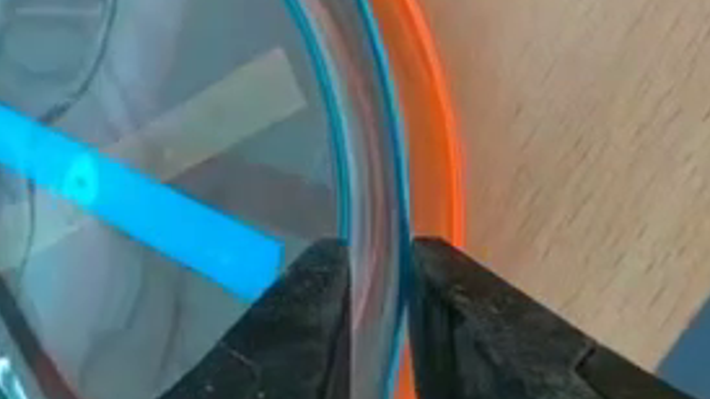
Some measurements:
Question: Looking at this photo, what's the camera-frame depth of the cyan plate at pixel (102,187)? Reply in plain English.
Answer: Relative to the camera, the cyan plate at pixel (102,187) sits at a depth of 17.0 centimeters.

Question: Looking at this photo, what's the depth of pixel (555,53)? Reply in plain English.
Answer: Relative to the camera, pixel (555,53) sits at a depth of 14.1 centimeters.

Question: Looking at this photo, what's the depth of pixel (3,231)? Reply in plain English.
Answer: Relative to the camera, pixel (3,231) sits at a depth of 18.0 centimeters.

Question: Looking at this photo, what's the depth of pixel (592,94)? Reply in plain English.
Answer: Relative to the camera, pixel (592,94) sits at a depth of 14.1 centimeters.

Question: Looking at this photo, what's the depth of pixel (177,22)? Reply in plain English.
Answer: Relative to the camera, pixel (177,22) sits at a depth of 15.9 centimeters.

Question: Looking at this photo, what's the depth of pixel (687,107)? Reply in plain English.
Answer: Relative to the camera, pixel (687,107) sits at a depth of 13.6 centimeters.

